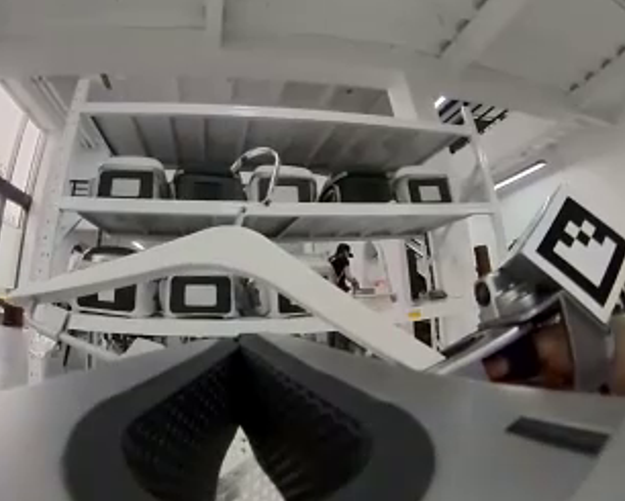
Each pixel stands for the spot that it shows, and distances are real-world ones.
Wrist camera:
The point at (27, 252) and the point at (421, 80) are 6.3 meters apart.
Seen from the camera, the point at (350, 35) lies at a depth of 2.0 meters.
Relative to the camera, the point at (223, 117) sits at a depth of 1.2 meters.
Measured from the camera, the point at (313, 219) is 1.3 meters away.
Looking at the point at (421, 80) and the point at (27, 252), the camera sits closer to the point at (421, 80).
The estimated distance from the point at (313, 219) to the point at (223, 117) is 0.6 meters.
The camera is separated from the point at (356, 25) by 1.9 meters.
Relative to the camera, the point at (456, 324) sits at a depth of 1.9 meters.
